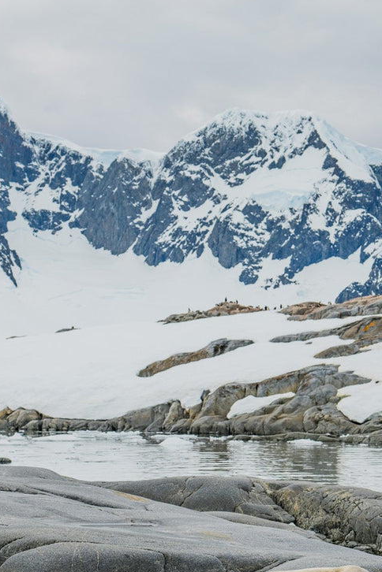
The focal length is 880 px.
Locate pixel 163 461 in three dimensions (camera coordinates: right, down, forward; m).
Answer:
(-0.88, 5.70, 28.10)

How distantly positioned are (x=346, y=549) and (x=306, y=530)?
352cm

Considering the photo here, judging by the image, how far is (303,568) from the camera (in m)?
7.55

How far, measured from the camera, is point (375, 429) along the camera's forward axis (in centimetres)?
3713

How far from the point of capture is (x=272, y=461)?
28209 mm

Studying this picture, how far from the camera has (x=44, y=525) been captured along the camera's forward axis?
353 inches

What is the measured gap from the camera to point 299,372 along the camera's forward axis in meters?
45.3

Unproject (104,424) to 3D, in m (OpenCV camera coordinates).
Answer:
(-4.42, 7.14, 44.69)

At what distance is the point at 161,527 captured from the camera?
1050 centimetres

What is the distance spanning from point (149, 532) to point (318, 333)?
4536 cm

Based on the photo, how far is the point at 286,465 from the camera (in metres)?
26.7

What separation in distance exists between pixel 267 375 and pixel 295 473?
22.3 metres

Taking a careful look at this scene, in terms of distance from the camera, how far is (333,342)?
5063cm

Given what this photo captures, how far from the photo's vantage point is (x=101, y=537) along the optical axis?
8.58 meters

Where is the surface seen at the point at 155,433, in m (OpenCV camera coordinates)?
(-1.75, 7.29, 42.67)
